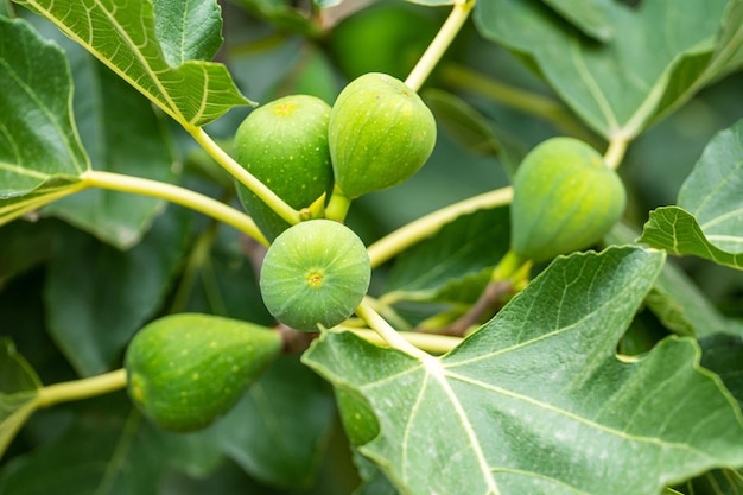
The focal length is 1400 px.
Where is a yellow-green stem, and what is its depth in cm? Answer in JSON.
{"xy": [176, 198], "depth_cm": 44.6}
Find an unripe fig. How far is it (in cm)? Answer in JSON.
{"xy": [195, 367], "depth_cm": 44.2}
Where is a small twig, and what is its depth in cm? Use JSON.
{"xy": [481, 308], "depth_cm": 47.3}
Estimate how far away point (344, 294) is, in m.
0.386
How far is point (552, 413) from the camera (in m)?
0.394
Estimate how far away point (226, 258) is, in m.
0.584
